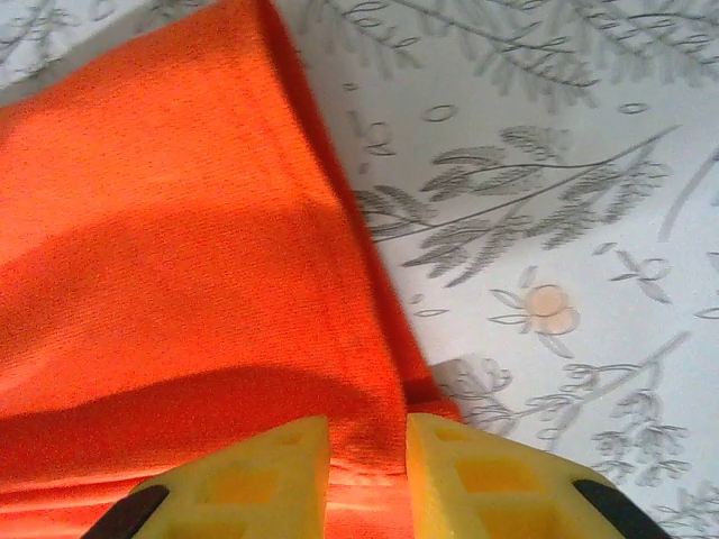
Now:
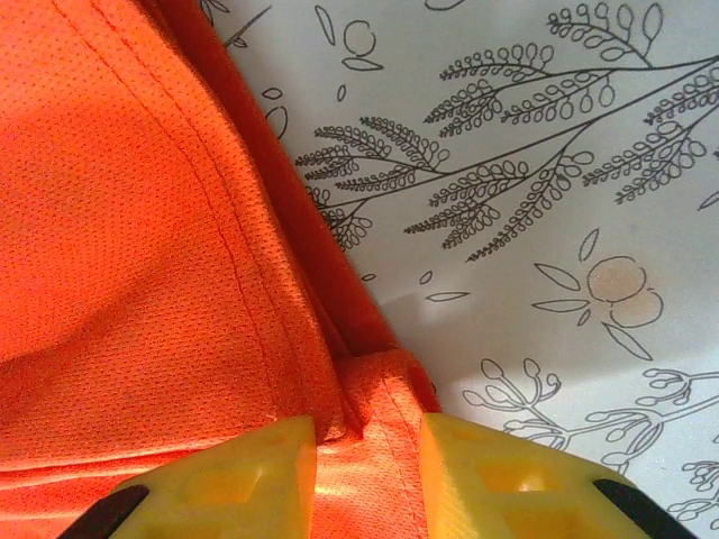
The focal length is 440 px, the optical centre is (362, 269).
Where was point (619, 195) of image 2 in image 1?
[546, 245]
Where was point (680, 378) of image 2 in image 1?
[591, 371]
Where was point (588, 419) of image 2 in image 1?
[528, 403]
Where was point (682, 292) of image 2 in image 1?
[588, 310]
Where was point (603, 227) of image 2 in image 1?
[537, 265]
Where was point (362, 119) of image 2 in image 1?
[376, 187]
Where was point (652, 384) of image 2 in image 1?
[572, 376]
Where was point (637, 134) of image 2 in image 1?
[556, 206]
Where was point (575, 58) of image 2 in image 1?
[518, 157]
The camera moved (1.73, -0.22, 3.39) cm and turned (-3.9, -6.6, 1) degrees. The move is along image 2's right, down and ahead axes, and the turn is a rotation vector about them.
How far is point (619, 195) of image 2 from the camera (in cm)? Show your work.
Match in image 1: (546, 245)
Lens distortion: small
Corrected for the turn = (546, 245) rotated by (3.9, 6.6, -1) degrees = (610, 209)
Disparity in y = 209 - 195 = 14 px
Pixels from centre = 209 - 269 = -60 px
Depth = (focal length × move down - pixels from centre × move ahead) / disparity = (440 × (-0.22) - (-60) × 3.39) / 14 = (-96.8 - (-203.4)) / 14 = 106.6 / 14 = 7.6 cm
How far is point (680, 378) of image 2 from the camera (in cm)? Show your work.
Match in image 1: (591, 371)
Lens distortion: small
Corrected for the turn = (591, 371) rotated by (3.9, 6.6, -1) degrees = (658, 341)
Disparity in y = 341 - 378 = -37 px
Pixels from centre = 341 - 269 = 72 px
Depth = (focal length × move down - pixels from centre × move ahead) / disparity = (440 × (-0.22) - 72 × 3.39) / (-37) = (-96.8 - 244.08) / (-37) = -340.88 / (-37) = 9.2 cm
